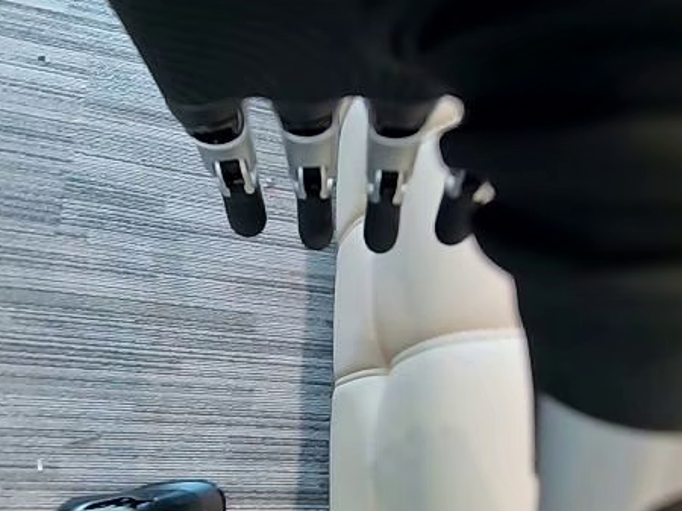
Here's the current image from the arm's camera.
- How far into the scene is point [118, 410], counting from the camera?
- About 58.2 cm from the camera.
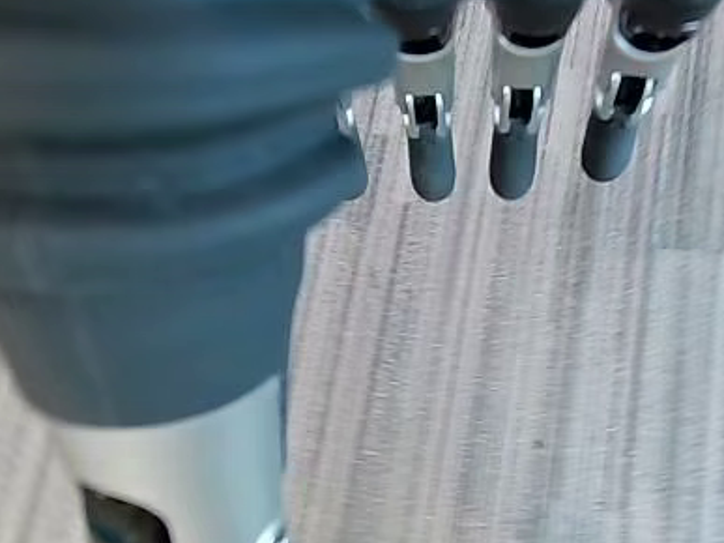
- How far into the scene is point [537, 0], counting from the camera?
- About 7.3 cm from the camera.
